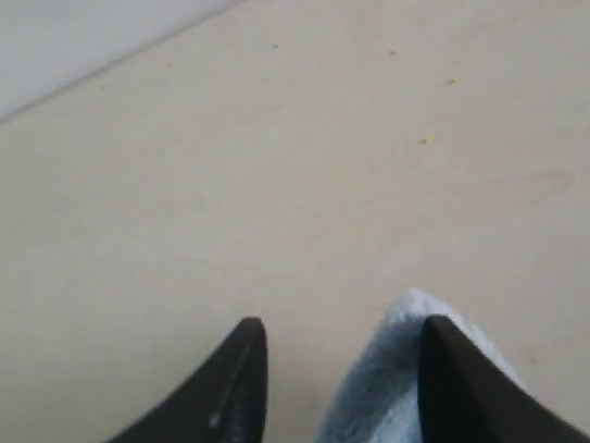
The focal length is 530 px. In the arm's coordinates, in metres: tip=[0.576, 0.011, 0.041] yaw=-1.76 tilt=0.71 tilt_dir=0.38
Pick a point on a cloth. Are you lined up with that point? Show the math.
Cloth: at (383, 437)
Going straight down, the gripper lands at: (410, 349)
Gap right in the picture ≈ 0.005 m (as if seen from straight overhead; perspective puts the point's pixel left of the landing spot)
Gap up in the picture ≈ -0.018 m
Picture right, in the arm's axes = (cos(yaw), sin(yaw)) = (cos(-1.76), sin(-1.76)) = (-0.188, -0.982)
Picture up, in the arm's axes = (-sin(yaw), cos(yaw)) = (0.982, -0.188)
Move = gap right × picture right + gap up × picture up = 0.005 × (-0.188, -0.982) + (-0.018) × (0.982, -0.188) = (-0.019, -0.002) m
New position = tip + move = (0.576, 0.011) + (-0.019, -0.002) = (0.557, 0.009) m
Distance to move = √((-0.019)² + (-0.002)²) = 0.019 m
Lined up (within 0.02 m)? 0.019 < 0.02, so yes
